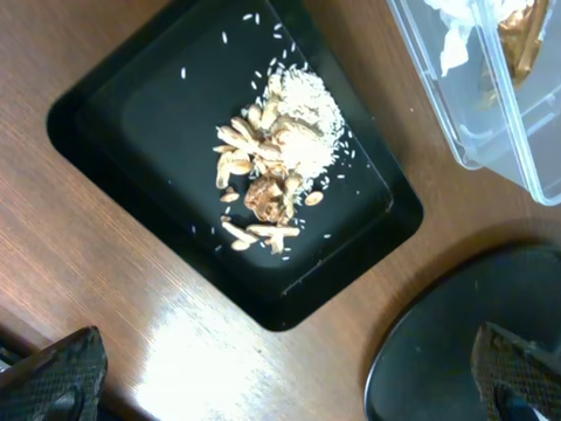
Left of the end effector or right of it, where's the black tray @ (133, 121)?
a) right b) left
b) left
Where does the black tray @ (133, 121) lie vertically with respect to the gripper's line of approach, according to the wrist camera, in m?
Up 0.009 m.
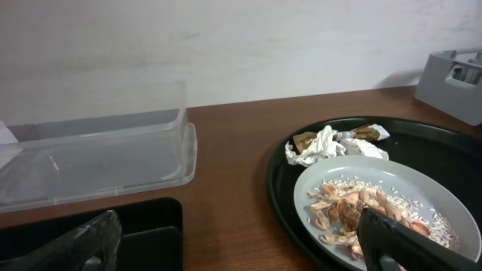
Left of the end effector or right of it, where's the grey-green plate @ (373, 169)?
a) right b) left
a) right
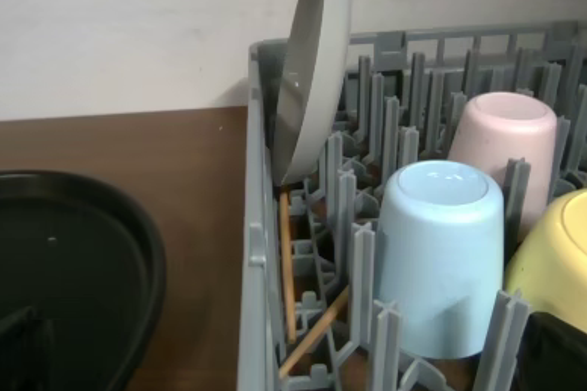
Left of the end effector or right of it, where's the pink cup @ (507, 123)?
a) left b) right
b) right
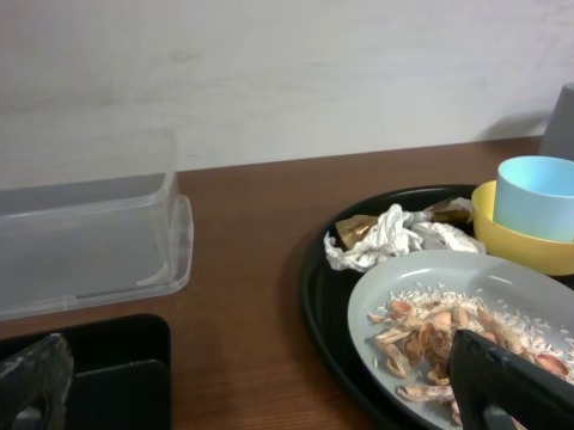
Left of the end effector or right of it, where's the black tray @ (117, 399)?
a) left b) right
a) left
